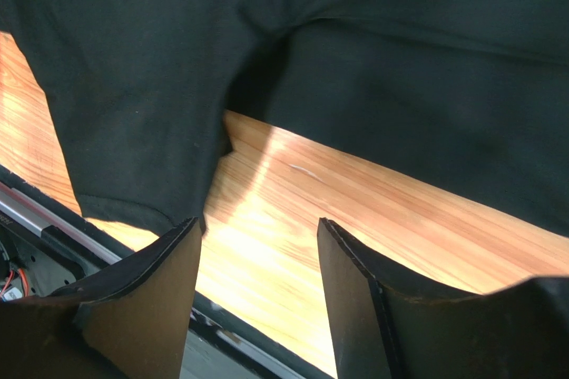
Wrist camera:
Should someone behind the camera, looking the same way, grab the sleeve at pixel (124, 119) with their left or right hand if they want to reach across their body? right
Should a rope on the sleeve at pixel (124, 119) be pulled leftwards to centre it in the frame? no
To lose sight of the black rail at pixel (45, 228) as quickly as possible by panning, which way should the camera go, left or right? right
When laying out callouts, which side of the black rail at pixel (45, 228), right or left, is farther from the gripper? left
